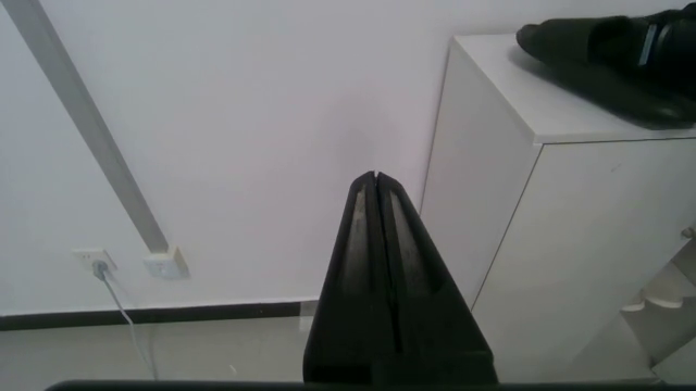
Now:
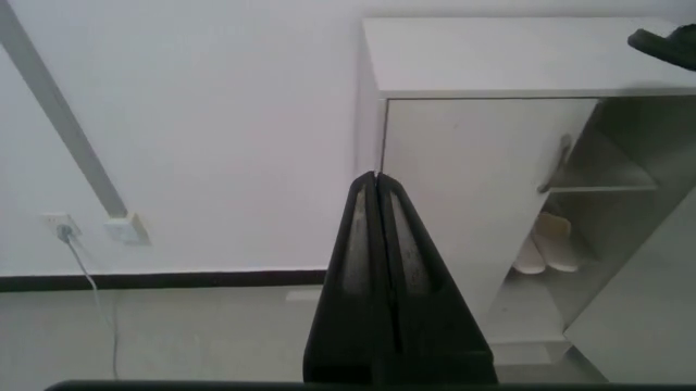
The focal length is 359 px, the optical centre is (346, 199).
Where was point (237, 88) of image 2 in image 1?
[302, 115]
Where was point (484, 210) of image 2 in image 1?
[613, 257]
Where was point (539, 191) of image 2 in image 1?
[684, 235]
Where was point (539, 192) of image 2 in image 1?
[684, 236]
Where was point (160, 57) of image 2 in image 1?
[218, 83]
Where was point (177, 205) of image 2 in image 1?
[224, 238]
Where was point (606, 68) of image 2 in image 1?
out of view
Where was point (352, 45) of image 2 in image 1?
[436, 65]
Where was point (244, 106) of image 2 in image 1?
[307, 134]
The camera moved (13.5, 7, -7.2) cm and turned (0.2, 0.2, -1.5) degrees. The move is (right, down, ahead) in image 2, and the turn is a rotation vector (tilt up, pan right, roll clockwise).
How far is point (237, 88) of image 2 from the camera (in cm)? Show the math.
Same point in image 1: (302, 115)
Lens distortion: small
With the camera's turn undone = (302, 115) rotated by (-0.2, -0.2, 1.5) degrees = (303, 115)
Disparity in x = 303 - 237 = 66 px
Pixels from centre = 303 - 346 = -43 px
Depth = (focal length * move right - pixels from centre * move ahead) / disparity = (359 * 13.5 - (-43) * (-7.2)) / 66 = (4846.5 - 309.6) / 66 = 4536.9 / 66 = 68.7 cm
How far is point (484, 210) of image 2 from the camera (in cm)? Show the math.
Same point in image 1: (613, 257)
Lens distortion: small
With the camera's turn undone = (613, 257) rotated by (-0.2, -0.2, 1.5) degrees = (610, 265)
Disparity in x = 610 - 484 = 126 px
Pixels from centre = 610 - 346 = 264 px
Depth = (focal length * move right - pixels from centre * move ahead) / disparity = (359 * 13.5 - 264 * (-7.2)) / 126 = (4846.5 - (-1900.8)) / 126 = 6747.3 / 126 = 53.6 cm
